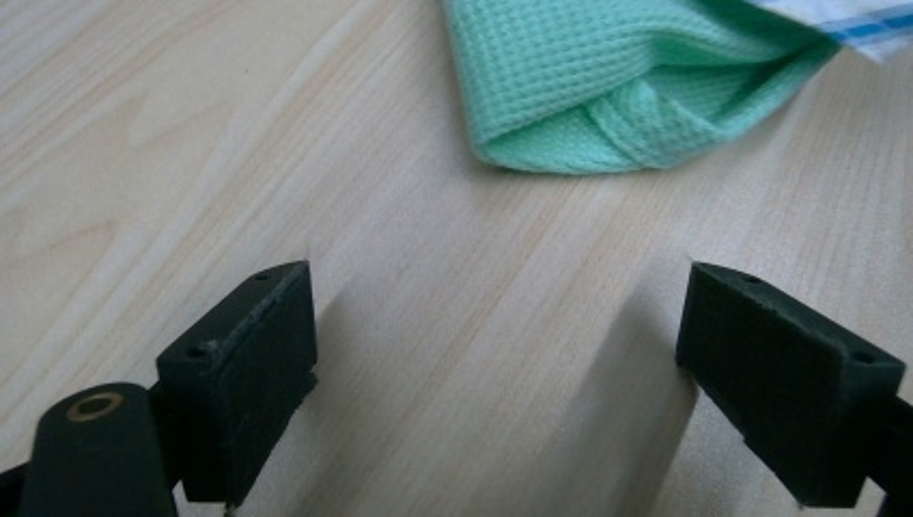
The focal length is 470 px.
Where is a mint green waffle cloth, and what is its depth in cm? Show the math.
Pixel: (612, 85)
Edges: (461, 87), (797, 87)
Size in the image = 797 - 461 = 336 px
Real size ≈ 8.2 cm
Distance from the camera = focal length × real size / size in the image = 470 × 8.2 / 336 = 11.5 cm
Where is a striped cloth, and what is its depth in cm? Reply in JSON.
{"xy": [866, 24], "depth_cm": 10.4}
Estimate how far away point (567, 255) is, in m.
0.112
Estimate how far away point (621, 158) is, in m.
0.116
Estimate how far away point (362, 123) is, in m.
0.123
